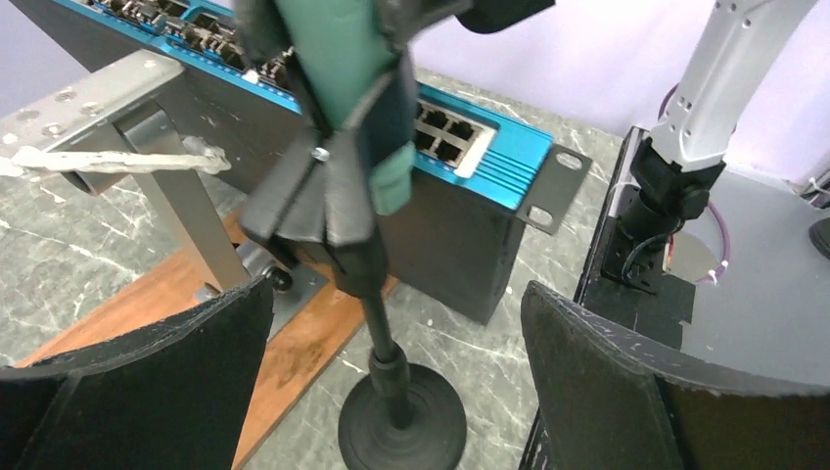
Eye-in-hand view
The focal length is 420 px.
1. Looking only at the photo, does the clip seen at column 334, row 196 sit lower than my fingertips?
No.
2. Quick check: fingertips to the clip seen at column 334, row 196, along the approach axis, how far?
Around 5 millimeters to go.
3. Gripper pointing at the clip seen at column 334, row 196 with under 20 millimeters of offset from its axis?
no
